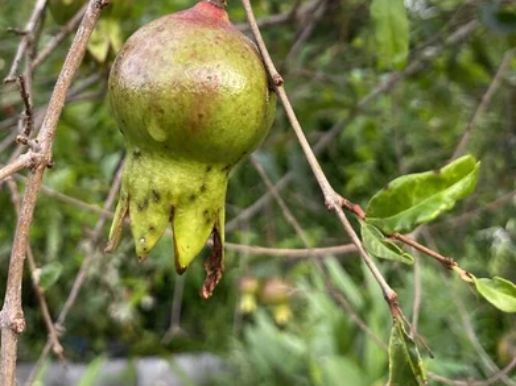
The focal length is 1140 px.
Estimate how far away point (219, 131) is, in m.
0.333
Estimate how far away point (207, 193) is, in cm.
34.6
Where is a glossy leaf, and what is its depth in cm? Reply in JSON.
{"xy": [421, 196], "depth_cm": 32.6}
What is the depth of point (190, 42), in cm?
33.7
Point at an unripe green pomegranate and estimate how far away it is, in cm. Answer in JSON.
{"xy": [185, 129], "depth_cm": 33.2}
